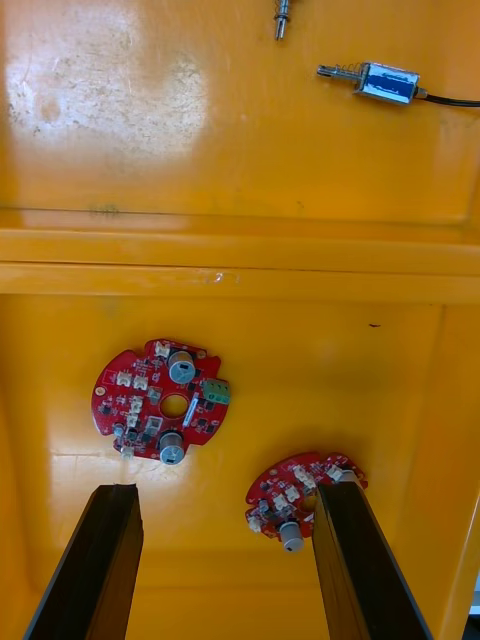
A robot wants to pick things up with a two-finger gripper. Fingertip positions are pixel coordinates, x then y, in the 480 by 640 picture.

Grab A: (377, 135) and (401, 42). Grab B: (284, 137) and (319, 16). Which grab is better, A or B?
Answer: A

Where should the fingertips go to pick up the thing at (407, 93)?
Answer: [[351, 118], [371, 45]]

